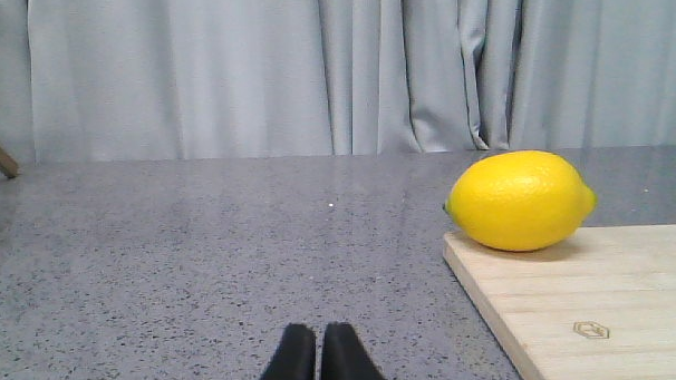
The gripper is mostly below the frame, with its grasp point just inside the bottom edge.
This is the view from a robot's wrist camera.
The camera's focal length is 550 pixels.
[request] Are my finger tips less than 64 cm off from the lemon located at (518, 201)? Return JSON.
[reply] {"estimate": true}
